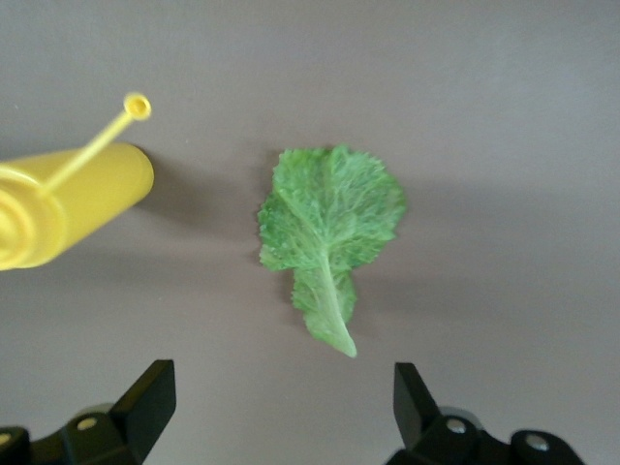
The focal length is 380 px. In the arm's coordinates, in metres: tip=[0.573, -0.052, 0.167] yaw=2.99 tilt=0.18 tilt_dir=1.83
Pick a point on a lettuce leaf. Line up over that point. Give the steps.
Lettuce leaf: at (334, 207)
Where the gripper would land: (283, 256)
Gap right in the picture ≈ 0.041 m
Gap up in the picture ≈ 0.041 m
Picture right, in the arm's axes = (cos(yaw), sin(yaw)) = (cos(2.99), sin(2.99)) = (-0.989, 0.151)
Picture up, in the arm's axes = (-sin(yaw), cos(yaw)) = (-0.151, -0.989)
Move = gap right × picture right + gap up × picture up = 0.041 × (-0.989, 0.151) + 0.041 × (-0.151, -0.989) = (-0.047, -0.034) m
Target = tip + move = (0.573, -0.052) + (-0.047, -0.034) = (0.526, -0.086) m
Distance to move = √((-0.047)² + (-0.034)²) = 0.058 m
Lined up before moving (within 0.02 m)? 0.058 ≥ 0.02, so no
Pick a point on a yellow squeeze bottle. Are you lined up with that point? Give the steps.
Yellow squeeze bottle: at (59, 196)
Where the gripper would land: (283, 256)
Gap right in the picture ≈ -0.098 m
Gap up in the picture ≈ 0.074 m
Picture right, in the arm's axes = (cos(yaw), sin(yaw)) = (cos(2.99), sin(2.99)) = (-0.989, 0.151)
Picture up, in the arm's axes = (-sin(yaw), cos(yaw)) = (-0.151, -0.989)
Move = gap right × picture right + gap up × picture up = -0.098 × (-0.989, 0.151) + 0.074 × (-0.151, -0.989) = (0.086, -0.088) m
Target = tip + move = (0.573, -0.052) + (0.086, -0.088) = (0.659, -0.140) m
Distance to move = √(0.086² + (-0.088)²) = 0.123 m
Lined up (within 0.02 m)? 0.123 ≥ 0.02, so no
